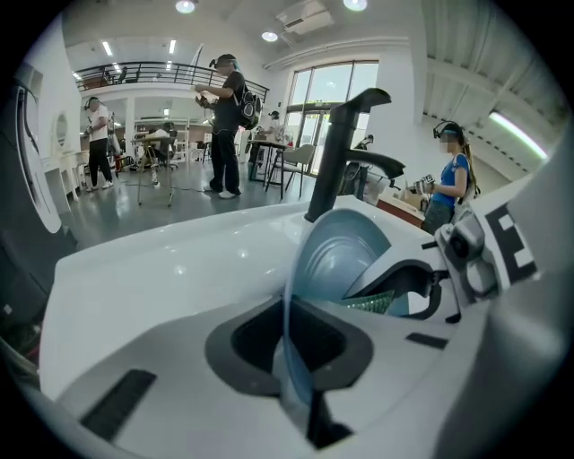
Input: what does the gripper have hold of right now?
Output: it seems to be holding a light blue plate.
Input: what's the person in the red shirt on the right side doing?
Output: their shirt is blue, not red, and they seem to be holding some equipment.
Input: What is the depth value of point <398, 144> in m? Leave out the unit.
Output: 2.36
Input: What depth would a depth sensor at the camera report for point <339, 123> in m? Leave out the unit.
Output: 0.15
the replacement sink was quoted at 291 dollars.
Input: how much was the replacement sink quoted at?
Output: 291 dollars
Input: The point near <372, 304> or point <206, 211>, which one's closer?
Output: point near <372, 304>
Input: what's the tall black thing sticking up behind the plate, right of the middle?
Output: it looks like a black faucet.
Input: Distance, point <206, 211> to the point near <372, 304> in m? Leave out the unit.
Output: 1.39
